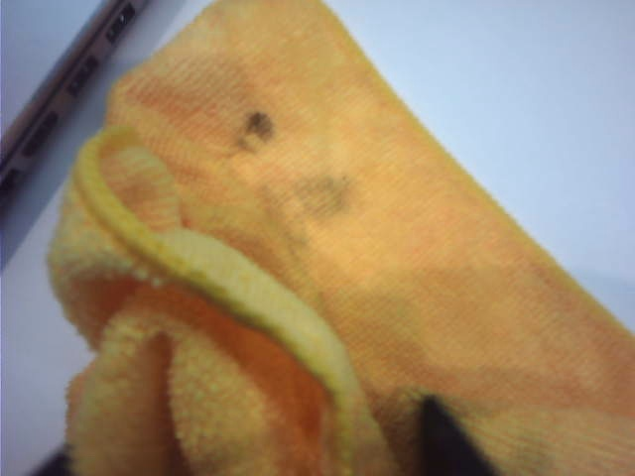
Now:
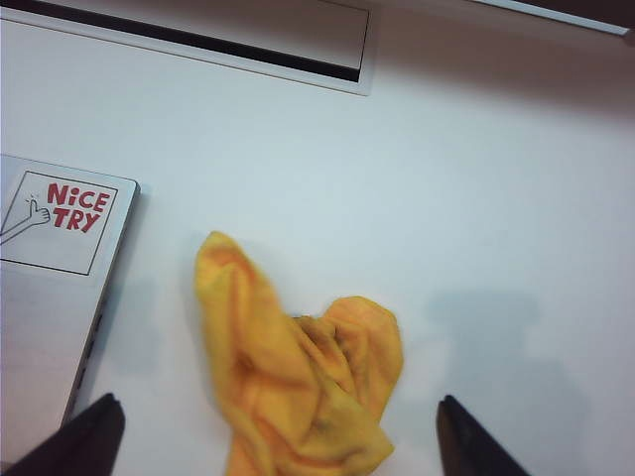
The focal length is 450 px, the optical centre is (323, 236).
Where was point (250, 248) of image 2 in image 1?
out of view
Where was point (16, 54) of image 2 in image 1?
out of view
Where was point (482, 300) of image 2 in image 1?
out of view
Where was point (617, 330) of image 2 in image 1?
out of view
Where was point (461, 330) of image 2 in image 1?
out of view
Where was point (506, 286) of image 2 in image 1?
out of view
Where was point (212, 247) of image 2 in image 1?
out of view
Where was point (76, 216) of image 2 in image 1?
out of view
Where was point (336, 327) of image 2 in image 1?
out of view
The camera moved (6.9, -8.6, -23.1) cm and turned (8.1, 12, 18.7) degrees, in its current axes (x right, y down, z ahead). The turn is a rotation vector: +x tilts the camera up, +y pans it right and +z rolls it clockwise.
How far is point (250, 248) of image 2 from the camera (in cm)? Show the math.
Match in image 1: out of view, so can't triangulate
Depth by eye ~ 40.9 cm
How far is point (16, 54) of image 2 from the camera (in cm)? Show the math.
Match in image 1: out of view, so can't triangulate
Depth by eye ~ 43.9 cm
